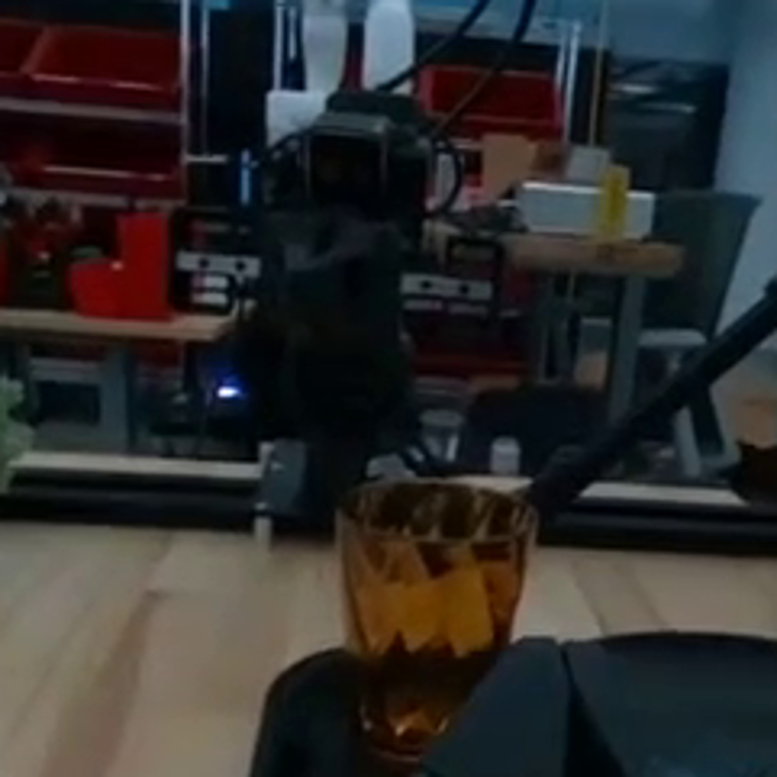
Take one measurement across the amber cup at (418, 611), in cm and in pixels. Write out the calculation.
True size ≈ 12.6 cm
Opposite edges: (390, 755), (444, 486)
Size in the image = √((444 − 390)² + (755 − 486)²) = 274 px
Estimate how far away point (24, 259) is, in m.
2.173
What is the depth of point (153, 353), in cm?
218.0
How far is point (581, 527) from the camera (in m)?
0.786
